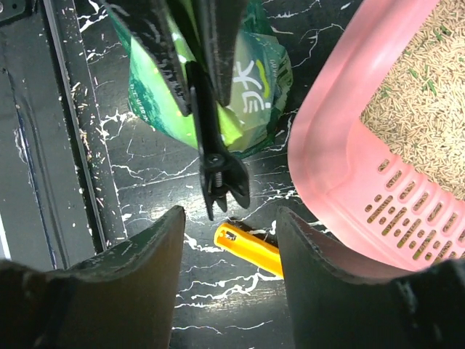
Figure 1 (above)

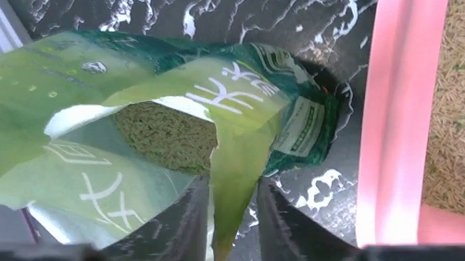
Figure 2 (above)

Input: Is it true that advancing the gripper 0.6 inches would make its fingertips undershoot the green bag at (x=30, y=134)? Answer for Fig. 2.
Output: yes
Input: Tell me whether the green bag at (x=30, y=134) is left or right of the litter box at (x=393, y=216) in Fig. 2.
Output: left
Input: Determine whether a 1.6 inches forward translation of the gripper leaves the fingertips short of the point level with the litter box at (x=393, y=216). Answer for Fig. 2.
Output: no
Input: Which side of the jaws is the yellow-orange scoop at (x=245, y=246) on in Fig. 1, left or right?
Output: right
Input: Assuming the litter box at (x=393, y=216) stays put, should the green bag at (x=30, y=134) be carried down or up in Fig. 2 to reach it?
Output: down
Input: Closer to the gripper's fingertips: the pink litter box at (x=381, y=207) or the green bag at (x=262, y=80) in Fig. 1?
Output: the green bag
